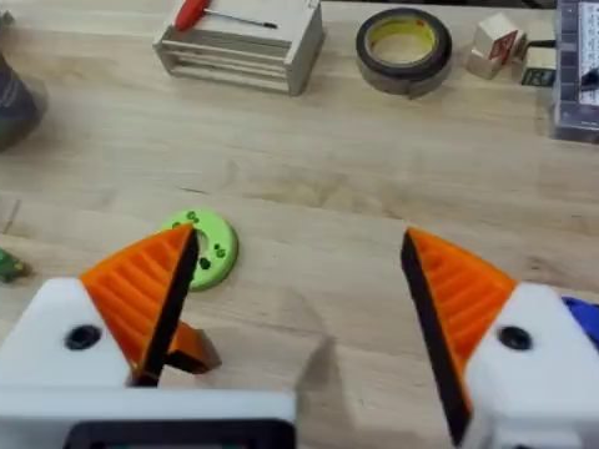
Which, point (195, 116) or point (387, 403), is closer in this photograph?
point (387, 403)

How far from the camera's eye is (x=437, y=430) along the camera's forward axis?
1.275 feet

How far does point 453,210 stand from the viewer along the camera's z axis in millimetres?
470

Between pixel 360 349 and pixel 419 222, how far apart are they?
0.142 meters

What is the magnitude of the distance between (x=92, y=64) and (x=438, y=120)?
0.470m

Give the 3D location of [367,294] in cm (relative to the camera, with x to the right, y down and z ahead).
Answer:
(6.5, 6.8, 44.4)

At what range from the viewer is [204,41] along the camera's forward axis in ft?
1.847

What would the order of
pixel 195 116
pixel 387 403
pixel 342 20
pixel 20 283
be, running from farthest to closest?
pixel 342 20
pixel 195 116
pixel 20 283
pixel 387 403

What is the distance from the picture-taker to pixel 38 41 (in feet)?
2.166

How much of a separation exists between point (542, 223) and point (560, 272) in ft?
0.166

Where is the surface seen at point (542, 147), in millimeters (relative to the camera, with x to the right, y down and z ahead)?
(256, -81, 488)

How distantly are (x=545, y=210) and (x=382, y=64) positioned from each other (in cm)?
23.7

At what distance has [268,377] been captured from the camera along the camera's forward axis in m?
0.423

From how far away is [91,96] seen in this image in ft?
1.966

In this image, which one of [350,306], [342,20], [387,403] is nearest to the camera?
[387,403]

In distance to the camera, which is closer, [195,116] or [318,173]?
[318,173]

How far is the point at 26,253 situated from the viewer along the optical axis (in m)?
0.508

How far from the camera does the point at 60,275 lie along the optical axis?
0.494 meters

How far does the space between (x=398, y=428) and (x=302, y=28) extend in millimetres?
434

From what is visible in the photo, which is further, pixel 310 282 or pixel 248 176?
pixel 248 176

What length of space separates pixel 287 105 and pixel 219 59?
0.109 meters

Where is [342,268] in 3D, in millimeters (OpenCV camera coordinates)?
(43, 44, 458)

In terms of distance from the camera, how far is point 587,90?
46.9cm
